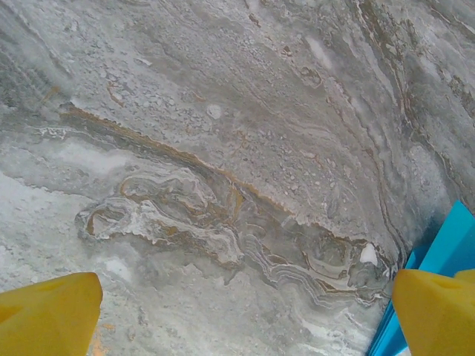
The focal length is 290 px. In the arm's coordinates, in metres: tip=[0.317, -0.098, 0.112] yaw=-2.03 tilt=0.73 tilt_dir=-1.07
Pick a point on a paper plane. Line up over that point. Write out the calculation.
Paper plane: pixel (454, 245)
Going straight down, the gripper lands at: (173, 254)
Error right in the picture ≈ 0.264 m
Error up in the picture ≈ -0.006 m, ignoring height (the point only appears above the landing spot because of the viewpoint)
Picture right, in the arm's axes = (cos(yaw), sin(yaw)) = (cos(-2.03), sin(-2.03)) = (-0.443, -0.896)
Picture up, in the arm's axes = (-sin(yaw), cos(yaw)) = (0.896, -0.443)
Move = error right × picture right + error up × picture up = 0.264 × (-0.443, -0.896) + (-0.006) × (0.896, -0.443) = (-0.122, -0.234) m
Goal = tip + move = (0.317, -0.098) + (-0.122, -0.234) = (0.195, -0.332) m
Length of the move = √((-0.122)² + (-0.234)²) = 0.264 m
Lined up before moving (within 0.02 m)? 0.264 ≥ 0.02, so no
